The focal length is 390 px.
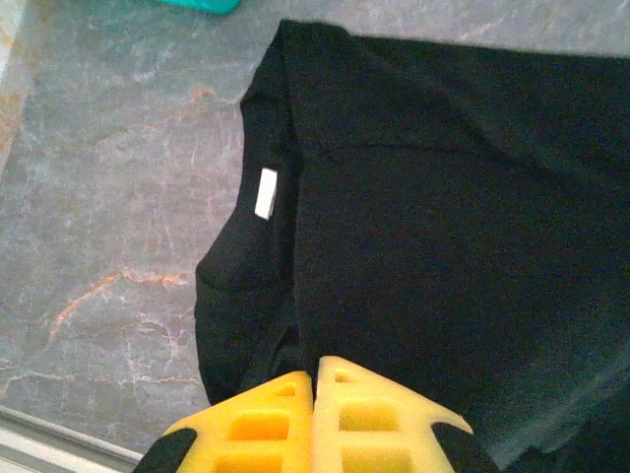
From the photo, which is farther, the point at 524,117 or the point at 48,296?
the point at 48,296

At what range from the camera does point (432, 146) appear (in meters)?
0.251

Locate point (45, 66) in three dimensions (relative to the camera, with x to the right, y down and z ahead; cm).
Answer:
(-24.1, -15.5, 34.9)

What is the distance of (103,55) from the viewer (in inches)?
13.25

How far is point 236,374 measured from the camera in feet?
0.827

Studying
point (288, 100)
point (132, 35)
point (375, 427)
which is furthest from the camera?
point (132, 35)

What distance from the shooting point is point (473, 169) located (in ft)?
0.791

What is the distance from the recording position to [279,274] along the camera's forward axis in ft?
0.844

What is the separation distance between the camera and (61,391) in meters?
0.290

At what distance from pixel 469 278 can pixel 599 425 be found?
97 mm

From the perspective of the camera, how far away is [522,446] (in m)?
0.200

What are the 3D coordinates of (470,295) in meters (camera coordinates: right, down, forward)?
(0.090, 0.032, 0.217)

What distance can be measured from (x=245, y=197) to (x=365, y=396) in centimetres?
21.8

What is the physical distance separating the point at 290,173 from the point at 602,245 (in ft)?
0.624

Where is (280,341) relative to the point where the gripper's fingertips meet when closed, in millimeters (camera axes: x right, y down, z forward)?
(-20, 30, 148)

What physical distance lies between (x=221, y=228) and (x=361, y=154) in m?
0.114

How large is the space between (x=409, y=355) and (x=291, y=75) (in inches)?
8.12

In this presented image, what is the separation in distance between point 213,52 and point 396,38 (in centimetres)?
14.6

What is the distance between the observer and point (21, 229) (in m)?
0.324

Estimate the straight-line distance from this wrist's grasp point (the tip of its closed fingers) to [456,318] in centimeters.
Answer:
14.5

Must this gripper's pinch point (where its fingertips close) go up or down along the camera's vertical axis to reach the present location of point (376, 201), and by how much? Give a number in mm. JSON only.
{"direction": "up", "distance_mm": 57}

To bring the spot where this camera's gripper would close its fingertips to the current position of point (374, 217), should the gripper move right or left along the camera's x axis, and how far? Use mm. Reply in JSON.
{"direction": "right", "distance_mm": 39}

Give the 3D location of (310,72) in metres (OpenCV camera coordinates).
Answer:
(0.000, -0.119, 0.278)

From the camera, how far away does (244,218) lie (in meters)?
0.270

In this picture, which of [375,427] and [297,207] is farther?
[297,207]

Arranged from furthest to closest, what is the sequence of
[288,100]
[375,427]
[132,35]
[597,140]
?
1. [132,35]
2. [288,100]
3. [597,140]
4. [375,427]
